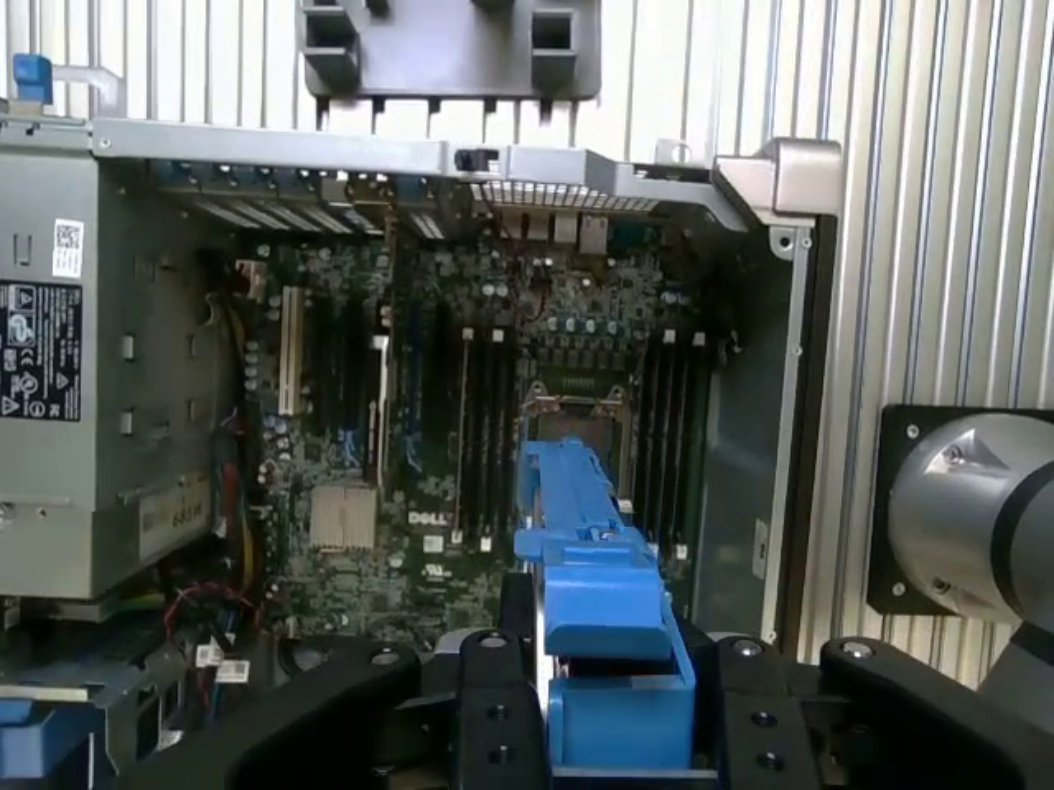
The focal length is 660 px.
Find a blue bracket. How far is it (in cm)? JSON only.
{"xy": [35, 81], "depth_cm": 29.8}
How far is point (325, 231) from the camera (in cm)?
44.1
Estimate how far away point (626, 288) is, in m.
0.45
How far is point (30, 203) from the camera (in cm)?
29.8
